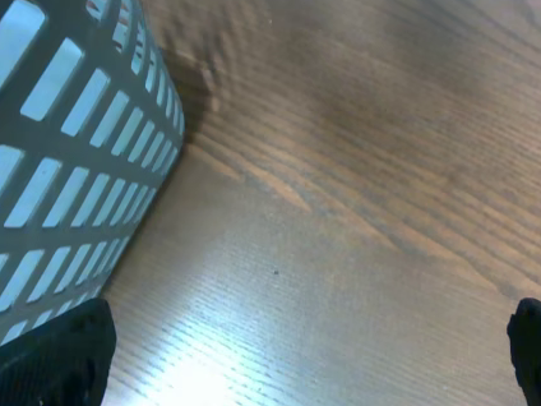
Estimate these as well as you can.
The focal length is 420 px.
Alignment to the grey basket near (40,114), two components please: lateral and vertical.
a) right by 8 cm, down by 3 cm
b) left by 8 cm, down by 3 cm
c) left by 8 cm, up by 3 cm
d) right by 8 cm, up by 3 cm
c

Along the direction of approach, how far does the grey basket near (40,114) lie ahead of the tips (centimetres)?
5 cm.

